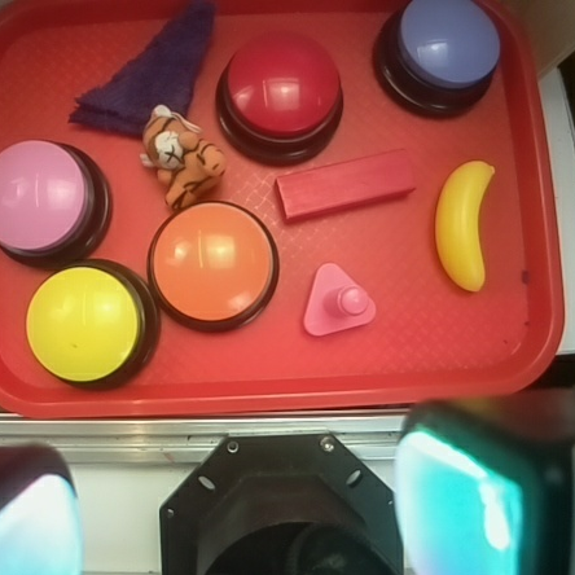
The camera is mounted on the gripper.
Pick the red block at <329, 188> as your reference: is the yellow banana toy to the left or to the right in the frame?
right
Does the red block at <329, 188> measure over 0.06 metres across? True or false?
false
